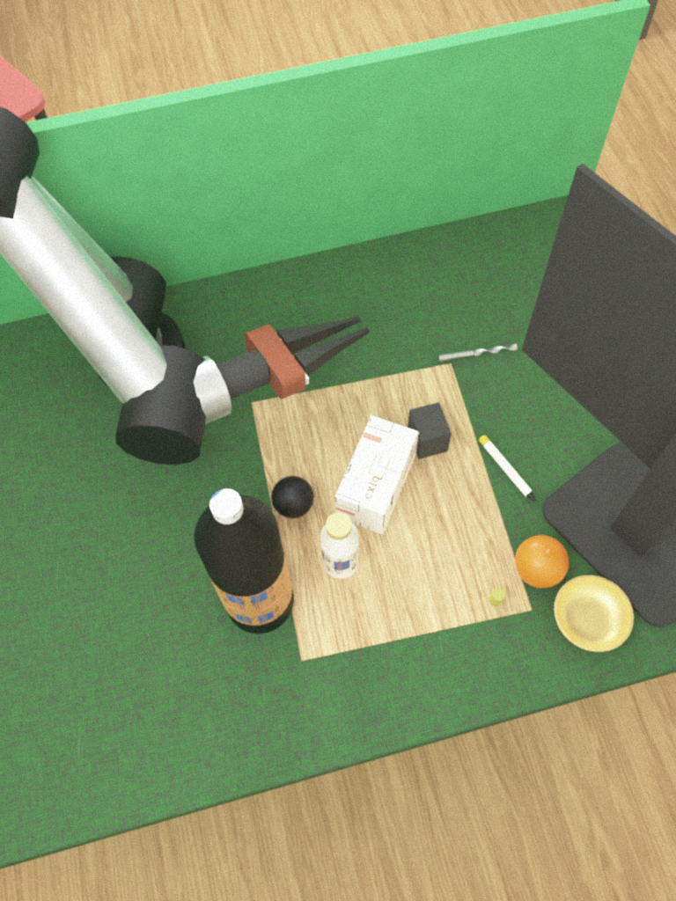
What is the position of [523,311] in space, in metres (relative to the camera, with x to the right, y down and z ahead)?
(0.281, -0.210, 1.282)

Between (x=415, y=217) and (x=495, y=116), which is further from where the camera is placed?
(x=415, y=217)

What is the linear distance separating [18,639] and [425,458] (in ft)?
1.913

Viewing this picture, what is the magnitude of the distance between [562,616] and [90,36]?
250.8 cm

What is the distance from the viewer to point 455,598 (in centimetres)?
108.1

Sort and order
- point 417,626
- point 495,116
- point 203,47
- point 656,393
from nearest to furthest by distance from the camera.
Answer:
point 656,393 → point 417,626 → point 495,116 → point 203,47

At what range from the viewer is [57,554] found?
1.121 m

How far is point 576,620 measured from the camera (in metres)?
1.060

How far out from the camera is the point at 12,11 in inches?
109.58

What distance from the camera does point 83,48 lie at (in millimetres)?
2692

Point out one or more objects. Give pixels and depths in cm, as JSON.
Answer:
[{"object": "box", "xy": [377, 474], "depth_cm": 108.6}]

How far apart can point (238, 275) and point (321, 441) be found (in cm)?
32.4

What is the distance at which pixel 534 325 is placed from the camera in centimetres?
102.5

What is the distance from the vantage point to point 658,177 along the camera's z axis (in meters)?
2.385

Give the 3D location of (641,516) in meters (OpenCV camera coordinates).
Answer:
(0.370, 0.081, 1.030)

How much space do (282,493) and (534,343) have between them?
37.0 cm

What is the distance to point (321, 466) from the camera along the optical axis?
1171 mm

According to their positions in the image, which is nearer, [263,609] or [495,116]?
[263,609]
